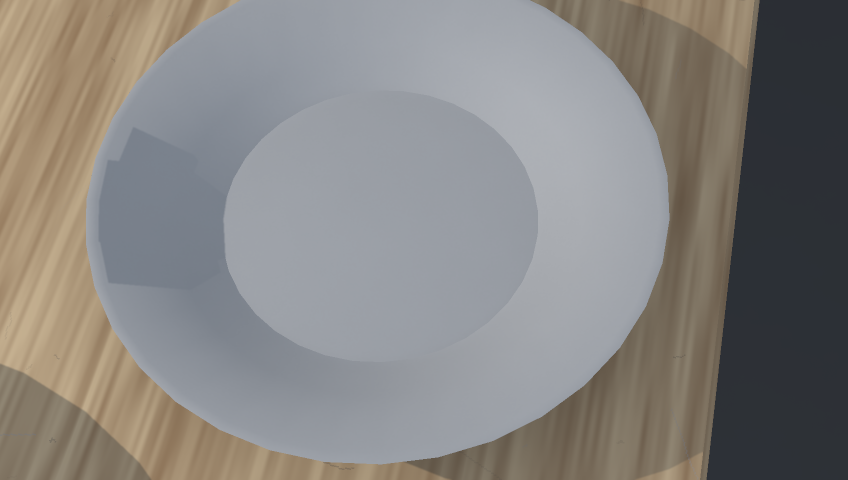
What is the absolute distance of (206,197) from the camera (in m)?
0.403

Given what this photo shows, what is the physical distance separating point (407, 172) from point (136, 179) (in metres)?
0.084

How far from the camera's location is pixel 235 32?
0.420m

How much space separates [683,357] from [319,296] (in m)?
0.109

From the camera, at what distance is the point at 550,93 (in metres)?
0.412

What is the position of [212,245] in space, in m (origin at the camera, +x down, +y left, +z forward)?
(0.002, 0.065, 0.395)

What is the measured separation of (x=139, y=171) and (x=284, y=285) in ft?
0.189

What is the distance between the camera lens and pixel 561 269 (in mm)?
384

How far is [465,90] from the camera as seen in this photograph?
42.1 centimetres

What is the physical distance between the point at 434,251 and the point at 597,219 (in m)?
0.050

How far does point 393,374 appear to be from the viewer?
0.371m

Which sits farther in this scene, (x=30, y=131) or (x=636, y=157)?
(x=30, y=131)

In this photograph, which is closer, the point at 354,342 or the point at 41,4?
the point at 354,342

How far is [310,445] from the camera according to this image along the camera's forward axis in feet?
1.132

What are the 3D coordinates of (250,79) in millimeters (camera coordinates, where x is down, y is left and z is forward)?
(-52, 56, 419)

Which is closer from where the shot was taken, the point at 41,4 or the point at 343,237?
the point at 343,237

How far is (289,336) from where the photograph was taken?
1.248 ft
